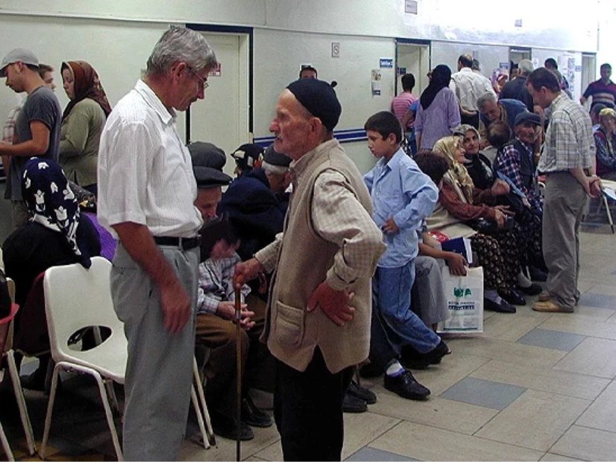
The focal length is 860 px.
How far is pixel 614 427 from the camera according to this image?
4.02 metres

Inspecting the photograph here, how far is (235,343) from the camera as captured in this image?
386 centimetres

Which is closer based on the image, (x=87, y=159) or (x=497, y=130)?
(x=87, y=159)

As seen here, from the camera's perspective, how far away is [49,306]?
359 cm

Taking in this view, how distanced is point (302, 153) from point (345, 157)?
0.13 metres

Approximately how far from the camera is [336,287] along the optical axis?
244 centimetres

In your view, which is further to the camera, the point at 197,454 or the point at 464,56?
the point at 464,56

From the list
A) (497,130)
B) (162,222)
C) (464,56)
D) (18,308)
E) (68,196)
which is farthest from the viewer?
(464,56)

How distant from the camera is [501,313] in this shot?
6.10m

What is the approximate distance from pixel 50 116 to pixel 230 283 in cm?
177

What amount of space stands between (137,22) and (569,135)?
369 cm

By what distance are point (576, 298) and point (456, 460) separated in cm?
292

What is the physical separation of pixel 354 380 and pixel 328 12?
609 centimetres

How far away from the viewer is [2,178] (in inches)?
242

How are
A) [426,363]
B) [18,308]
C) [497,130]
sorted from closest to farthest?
[18,308] → [426,363] → [497,130]

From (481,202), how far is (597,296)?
3.96 ft

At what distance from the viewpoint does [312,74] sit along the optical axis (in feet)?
29.6

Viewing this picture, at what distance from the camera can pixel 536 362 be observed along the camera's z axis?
5.00 m

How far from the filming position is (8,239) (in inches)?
160

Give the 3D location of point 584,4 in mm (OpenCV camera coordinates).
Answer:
(5606, -4588, 17198)

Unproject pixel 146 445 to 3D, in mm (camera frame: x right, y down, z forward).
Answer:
(-511, 682, 2730)

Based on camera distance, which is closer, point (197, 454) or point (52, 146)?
point (197, 454)

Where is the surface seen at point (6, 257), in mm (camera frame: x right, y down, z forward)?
(-1407, 125, 4029)
